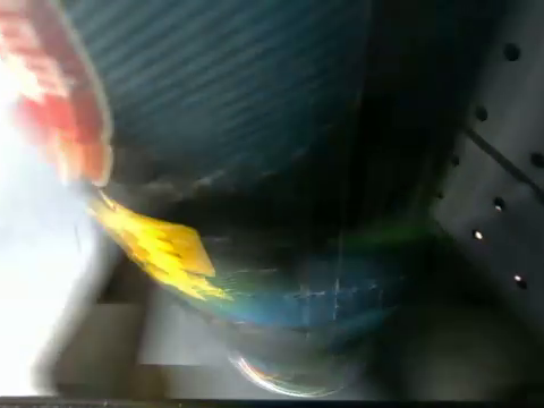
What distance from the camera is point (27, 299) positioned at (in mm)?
212

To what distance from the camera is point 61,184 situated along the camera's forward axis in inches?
10.09

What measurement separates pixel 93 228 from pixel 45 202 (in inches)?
1.95

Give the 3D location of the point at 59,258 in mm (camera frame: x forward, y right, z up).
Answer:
(225, -133, -34)

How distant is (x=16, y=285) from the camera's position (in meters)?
0.22

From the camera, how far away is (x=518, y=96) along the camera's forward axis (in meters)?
0.13

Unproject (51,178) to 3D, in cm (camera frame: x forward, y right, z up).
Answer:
(26.1, -16.1, 1.9)

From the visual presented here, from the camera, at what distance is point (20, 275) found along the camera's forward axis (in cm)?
22.1

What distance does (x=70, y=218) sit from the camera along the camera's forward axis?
0.24 metres

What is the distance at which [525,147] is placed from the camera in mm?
136

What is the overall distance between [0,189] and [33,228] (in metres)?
0.05

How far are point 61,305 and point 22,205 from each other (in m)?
0.09

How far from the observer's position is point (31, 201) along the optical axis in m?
0.25

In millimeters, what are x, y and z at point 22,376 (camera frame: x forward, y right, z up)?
(190, -134, -93)

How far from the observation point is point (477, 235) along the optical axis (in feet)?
0.56
